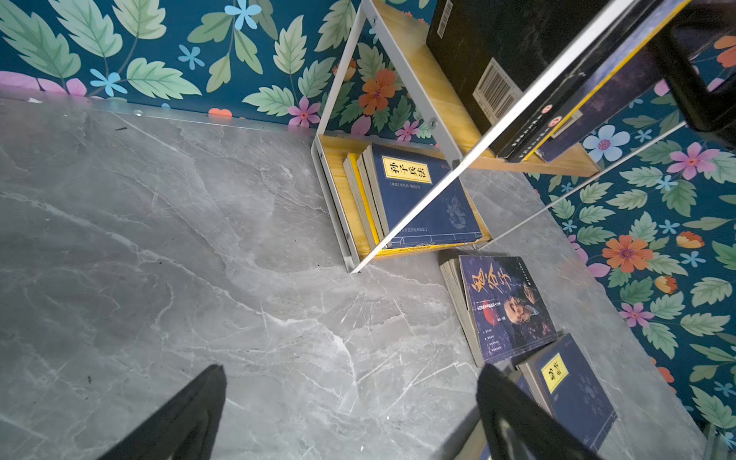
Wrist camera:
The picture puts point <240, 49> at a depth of 33.7 cm.
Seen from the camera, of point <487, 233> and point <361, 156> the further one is point <487, 233>.
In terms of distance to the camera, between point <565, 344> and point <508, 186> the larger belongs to point <508, 186>.
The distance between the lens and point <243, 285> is 27.9 cm.
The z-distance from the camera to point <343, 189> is 35.8 cm.
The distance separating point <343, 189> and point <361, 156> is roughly 4.8 cm.
